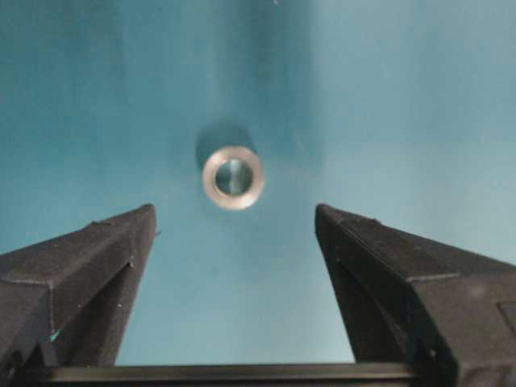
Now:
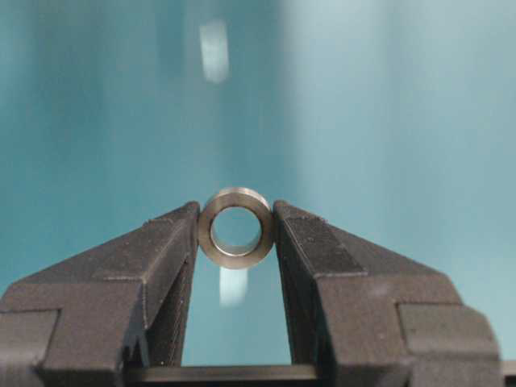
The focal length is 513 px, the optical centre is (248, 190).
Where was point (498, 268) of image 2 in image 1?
[506, 149]
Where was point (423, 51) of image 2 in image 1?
out of view
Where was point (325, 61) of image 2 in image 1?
out of view
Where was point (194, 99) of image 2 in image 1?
out of view
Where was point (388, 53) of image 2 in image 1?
out of view
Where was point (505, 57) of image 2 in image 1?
out of view
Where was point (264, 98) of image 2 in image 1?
out of view
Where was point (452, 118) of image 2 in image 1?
out of view
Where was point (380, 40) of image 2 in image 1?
out of view
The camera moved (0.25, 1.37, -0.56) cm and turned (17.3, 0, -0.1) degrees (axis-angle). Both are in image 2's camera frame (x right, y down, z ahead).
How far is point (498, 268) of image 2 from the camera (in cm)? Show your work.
Same point in image 1: (506, 149)
Lens distortion: small
With the camera's turn undone = (506, 149) rotated by (-17.3, 0, 0.1) degrees = (512, 306)
Disparity in y = 306 - 268 = 38 px
Pixels from centre = 306 - 190 = 116 px
Depth = (focal length · move down - pixels from centre · move ahead) / disparity = (513 · 1.37 - 116 · (-0.56)) / 38 = (702.81 - (-64.96)) / 38 = 767.77 / 38 = 20.2 cm
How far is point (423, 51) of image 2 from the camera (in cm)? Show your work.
Same point in image 1: out of view, so can't triangulate
Estimated depth ≈ 21.7 cm
